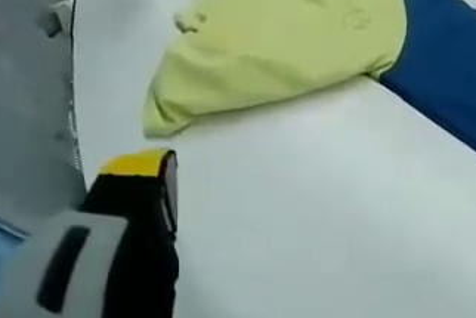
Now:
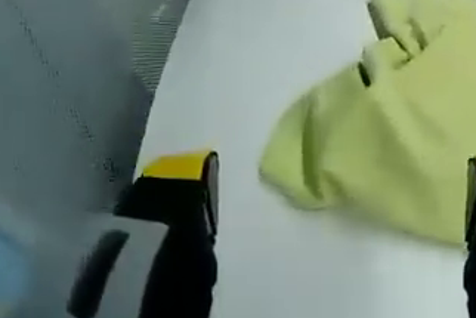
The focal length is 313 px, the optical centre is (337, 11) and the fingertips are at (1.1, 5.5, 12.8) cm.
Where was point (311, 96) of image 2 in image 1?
[153, 82]
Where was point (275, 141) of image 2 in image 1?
[146, 114]
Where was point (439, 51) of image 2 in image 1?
[214, 17]
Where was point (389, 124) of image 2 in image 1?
[185, 59]
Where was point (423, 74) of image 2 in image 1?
[205, 32]
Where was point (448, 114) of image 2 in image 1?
[224, 41]
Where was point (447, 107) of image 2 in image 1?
[224, 39]
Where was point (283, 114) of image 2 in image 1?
[144, 100]
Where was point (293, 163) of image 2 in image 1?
[155, 115]
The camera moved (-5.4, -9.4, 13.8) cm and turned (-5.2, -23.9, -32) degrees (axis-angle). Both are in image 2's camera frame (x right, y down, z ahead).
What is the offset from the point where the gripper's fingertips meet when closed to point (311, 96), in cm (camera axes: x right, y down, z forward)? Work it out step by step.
Same point in image 1: (153, 82)
Lens distortion: too large to triangulate
Estimated depth ≈ 20.6 cm
Right of the camera ≈ -1.8 cm
Down from the camera ≈ 5.8 cm
Offset = (right, down, depth) − fingertips = (-1.8, 5.8, 20.6) − (1.1, 5.5, 12.8) = (-2.9, 0.3, 7.8) cm
Would the fingertips close on that exact spot? no
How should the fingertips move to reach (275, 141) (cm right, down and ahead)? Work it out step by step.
Same point in image 1: (146, 114)
Lens distortion: too large to triangulate
Estimated depth ≈ 18.4 cm
Right of the camera ≈ -3.9 cm
Down from the camera ≈ 8.2 cm
Offset = (right, down, depth) − fingertips = (-3.9, 8.2, 18.4) − (1.1, 5.5, 12.8) = (-5.0, 2.7, 5.6) cm
Would the fingertips close on that exact spot? no
